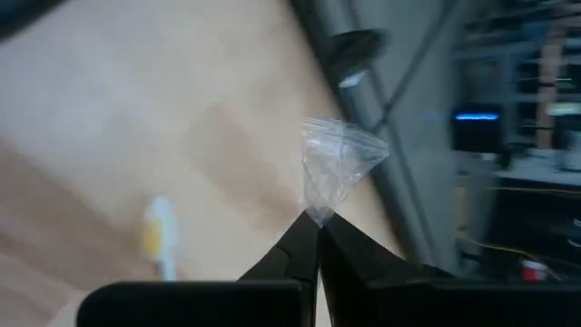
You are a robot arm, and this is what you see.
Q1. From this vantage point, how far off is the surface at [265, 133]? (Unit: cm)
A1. 23.3 centimeters

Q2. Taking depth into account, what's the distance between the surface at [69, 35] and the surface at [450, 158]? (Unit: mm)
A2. 3685 millimeters

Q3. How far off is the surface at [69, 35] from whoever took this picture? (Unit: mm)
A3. 138 millimeters

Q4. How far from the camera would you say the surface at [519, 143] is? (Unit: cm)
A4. 324.5 centimeters

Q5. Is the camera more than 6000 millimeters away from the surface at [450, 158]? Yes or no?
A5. no

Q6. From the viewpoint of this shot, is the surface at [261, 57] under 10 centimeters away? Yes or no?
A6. no

